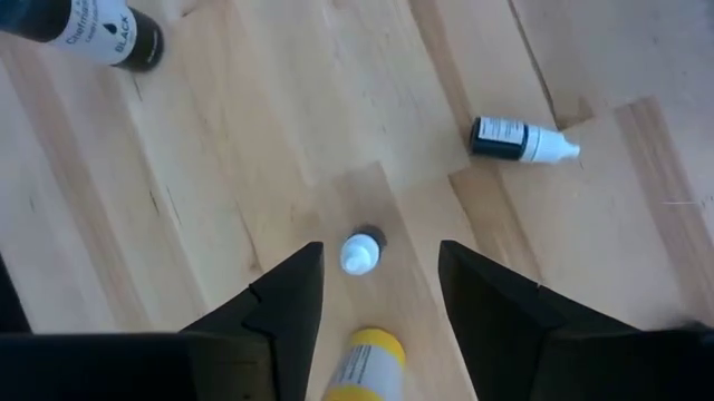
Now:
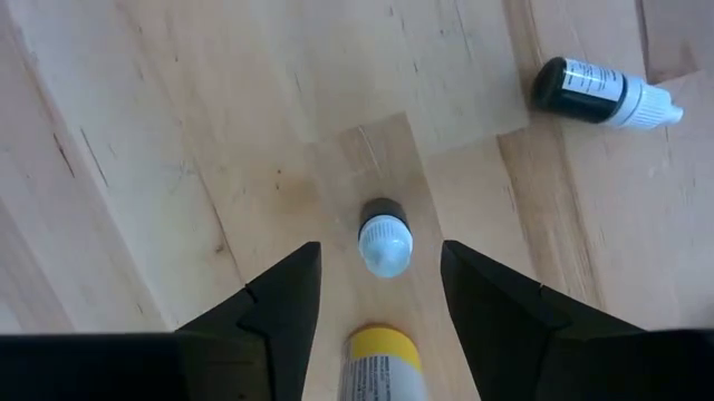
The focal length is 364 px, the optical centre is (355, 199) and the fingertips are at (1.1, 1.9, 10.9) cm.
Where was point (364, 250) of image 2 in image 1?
[355, 265]
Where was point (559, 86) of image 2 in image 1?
[477, 136]
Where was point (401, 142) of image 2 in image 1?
[377, 182]
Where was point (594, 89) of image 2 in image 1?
[502, 136]
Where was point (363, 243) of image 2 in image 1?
[354, 259]
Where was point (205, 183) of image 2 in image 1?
[244, 218]
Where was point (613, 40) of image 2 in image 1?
[524, 100]
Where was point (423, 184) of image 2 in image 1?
[396, 213]
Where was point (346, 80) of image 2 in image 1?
[336, 141]
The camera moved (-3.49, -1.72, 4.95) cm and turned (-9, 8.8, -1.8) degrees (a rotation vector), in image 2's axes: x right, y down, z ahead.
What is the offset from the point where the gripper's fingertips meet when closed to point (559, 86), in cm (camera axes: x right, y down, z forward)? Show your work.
Same point in image 1: (477, 136)
Lens distortion: small
With the camera's turn undone = (477, 136) rotated by (9, -8.8, 1.8) degrees = (424, 82)
Disparity in x = 424 − 559 = -135 px
Pixels from centre = 424 − 355 = 69 px
Depth = (focal length × move right − pixels from centre × move ahead) ÷ disparity = (364 × (-3.49) − 69 × 4.95) ÷ (-135) = (-1270.36 − 341.55) ÷ (-135) = -1611.91 ÷ (-135) = 11.9 cm
Right of the camera = (x − centre x) × depth ÷ focal length = (559 − 355) × 11.9 ÷ 364 = 6.7 cm
Down from the camera = (y − centre y) × depth ÷ focal length = (86 − 199) × 11.9 ÷ 364 = -3.7 cm
Offset = (right, down, depth) − fingertips = (6.7, -3.7, 11.9) − (1.1, 1.9, 10.9) = (5.6, -5.6, 1.0) cm
If I closed now, would that point be between the fingertips? no
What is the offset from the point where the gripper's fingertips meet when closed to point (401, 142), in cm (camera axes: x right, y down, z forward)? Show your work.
Same point in image 1: (377, 182)
Lens distortion: small
With the camera's turn undone = (377, 182) rotated by (9, -8.8, 1.8) degrees = (322, 123)
Disparity in x = 322 − 401 = -79 px
Pixels from centre = 322 − 355 = -33 px
Depth = (focal length × move right − pixels from centre × move ahead) ÷ disparity = (364 × (-3.49) − (-33) × 4.95) ÷ (-79) = (-1270.36 − (-163.35)) ÷ (-79) = -1107.01 ÷ (-79) = 14.0 cm
Right of the camera = (x − centre x) × depth ÷ focal length = (401 − 355) × 14.0 ÷ 364 = 1.8 cm
Down from the camera = (y − centre y) × depth ÷ focal length = (142 − 199) × 14.0 ÷ 364 = -2.2 cm
Offset = (right, down, depth) − fingertips = (1.8, -2.2, 14.0) − (1.1, 1.9, 10.9) = (0.7, -4.1, 3.1) cm
If I closed now, would that point be between the fingertips? no
